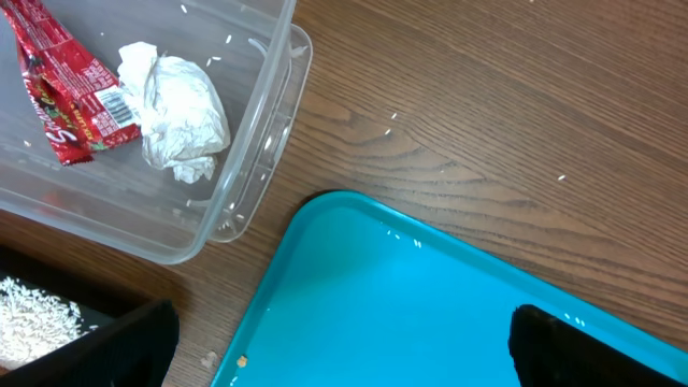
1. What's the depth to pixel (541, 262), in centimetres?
The depth is 31.6 centimetres.
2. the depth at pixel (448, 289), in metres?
Looks like 0.310 metres.
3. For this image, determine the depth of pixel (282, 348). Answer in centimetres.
I'd estimate 30.4 centimetres.
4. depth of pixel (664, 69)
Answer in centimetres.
It's about 31.6 centimetres away.
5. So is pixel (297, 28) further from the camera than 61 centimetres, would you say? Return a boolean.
false
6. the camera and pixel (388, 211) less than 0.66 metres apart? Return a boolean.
true
